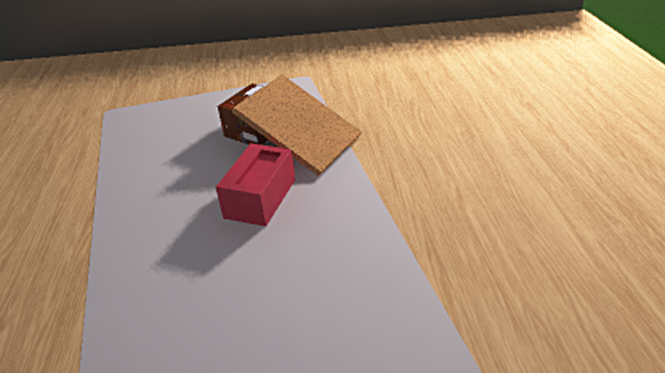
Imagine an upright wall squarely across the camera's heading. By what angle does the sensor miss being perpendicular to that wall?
51°

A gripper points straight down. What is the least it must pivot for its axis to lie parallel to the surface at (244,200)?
1°

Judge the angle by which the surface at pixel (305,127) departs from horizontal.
25°

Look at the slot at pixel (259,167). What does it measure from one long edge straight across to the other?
3 centimeters

